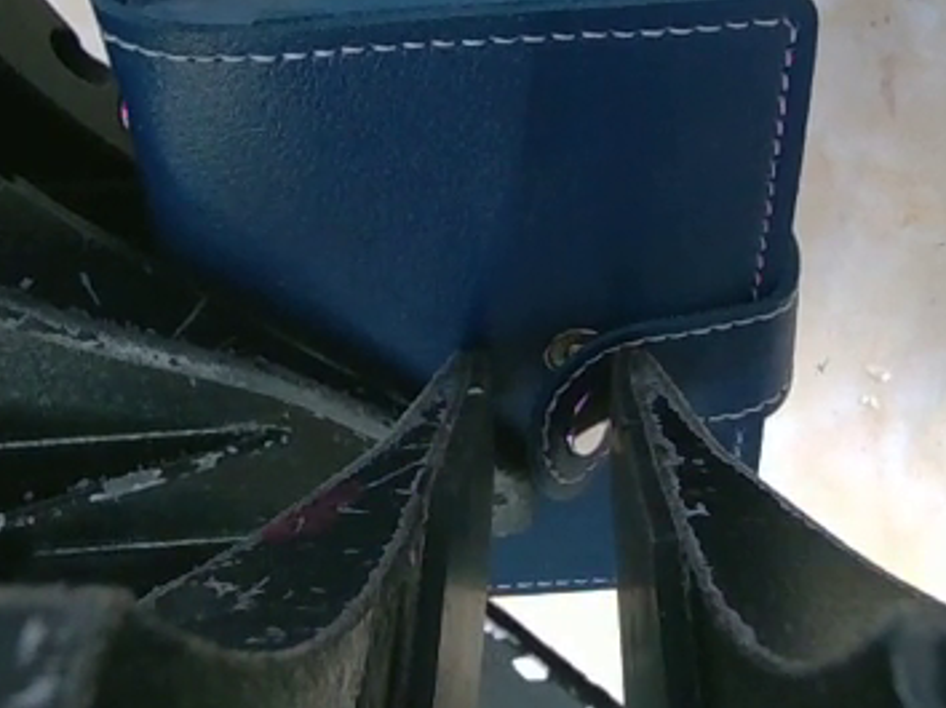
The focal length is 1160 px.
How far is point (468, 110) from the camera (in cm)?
12.0
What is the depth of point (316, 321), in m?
0.138
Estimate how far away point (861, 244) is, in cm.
23.3
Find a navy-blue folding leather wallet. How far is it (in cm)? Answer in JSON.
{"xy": [468, 102], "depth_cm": 11.9}
